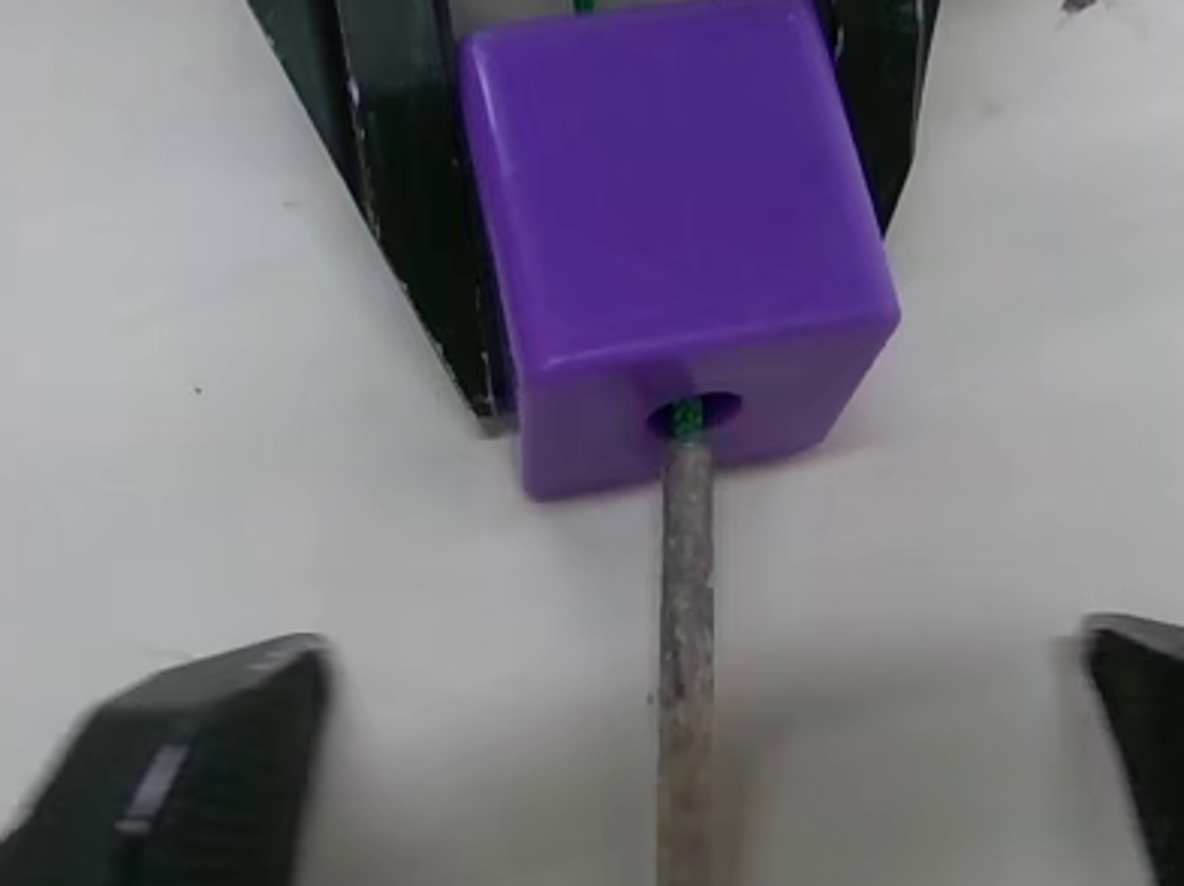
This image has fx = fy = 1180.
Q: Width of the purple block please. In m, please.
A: Edge to edge, the purple block spans 0.028m.
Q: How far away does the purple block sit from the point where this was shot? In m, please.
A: The estimated depth of the purple block from the camera is 0.085m.
